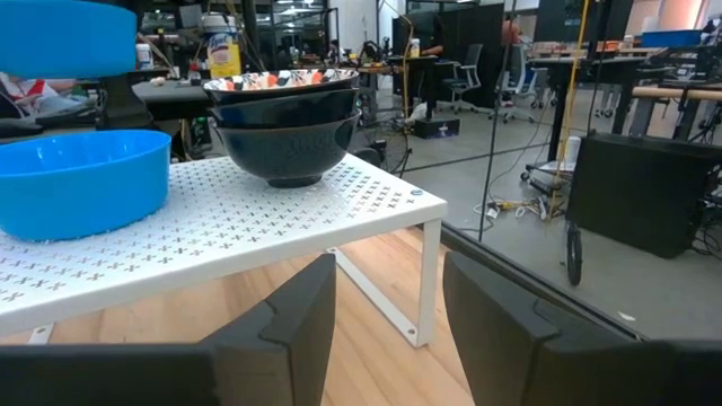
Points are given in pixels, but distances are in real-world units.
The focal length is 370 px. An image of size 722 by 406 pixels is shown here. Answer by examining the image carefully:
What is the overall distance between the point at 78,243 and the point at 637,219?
225.9 cm

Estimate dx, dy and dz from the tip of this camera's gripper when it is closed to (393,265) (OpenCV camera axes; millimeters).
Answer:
(32, 56, 338)

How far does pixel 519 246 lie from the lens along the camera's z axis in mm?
1917

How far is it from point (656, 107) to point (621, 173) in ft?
1.74

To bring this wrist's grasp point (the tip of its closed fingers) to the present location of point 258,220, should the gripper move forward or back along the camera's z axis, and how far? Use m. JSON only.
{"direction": "forward", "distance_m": 0.137}

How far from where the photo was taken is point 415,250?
475 mm

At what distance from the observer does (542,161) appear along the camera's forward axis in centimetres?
299.5

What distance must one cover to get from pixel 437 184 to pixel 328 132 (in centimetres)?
247.2

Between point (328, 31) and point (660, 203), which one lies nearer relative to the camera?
point (660, 203)

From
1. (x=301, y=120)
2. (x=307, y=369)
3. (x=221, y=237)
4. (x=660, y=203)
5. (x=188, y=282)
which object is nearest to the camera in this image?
(x=307, y=369)

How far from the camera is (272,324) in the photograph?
63 millimetres

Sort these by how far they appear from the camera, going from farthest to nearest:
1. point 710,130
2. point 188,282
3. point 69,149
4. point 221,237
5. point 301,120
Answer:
point 710,130 > point 69,149 > point 301,120 > point 221,237 > point 188,282

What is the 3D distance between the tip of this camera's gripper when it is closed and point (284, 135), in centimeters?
16.9

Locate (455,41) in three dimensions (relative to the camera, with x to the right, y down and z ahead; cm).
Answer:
(107.9, -182.1, 405.2)

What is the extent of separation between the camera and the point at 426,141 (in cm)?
374.8

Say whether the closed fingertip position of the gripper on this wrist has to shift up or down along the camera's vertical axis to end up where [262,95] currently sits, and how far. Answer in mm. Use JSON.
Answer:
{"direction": "up", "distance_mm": 94}

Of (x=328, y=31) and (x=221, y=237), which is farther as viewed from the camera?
(x=328, y=31)

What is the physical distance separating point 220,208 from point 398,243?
278 mm

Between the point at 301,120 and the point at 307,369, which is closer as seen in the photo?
the point at 307,369

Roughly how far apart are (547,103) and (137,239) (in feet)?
15.08

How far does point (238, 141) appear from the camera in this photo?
262 millimetres

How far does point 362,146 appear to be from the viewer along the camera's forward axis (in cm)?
279.4

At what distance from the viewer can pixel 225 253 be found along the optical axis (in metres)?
0.21

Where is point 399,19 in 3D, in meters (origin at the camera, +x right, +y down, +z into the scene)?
(0.406, -1.802, 3.546)

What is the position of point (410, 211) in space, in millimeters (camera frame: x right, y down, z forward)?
(36, 5, 254)

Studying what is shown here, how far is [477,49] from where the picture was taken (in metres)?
3.68

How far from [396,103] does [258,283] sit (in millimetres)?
3463
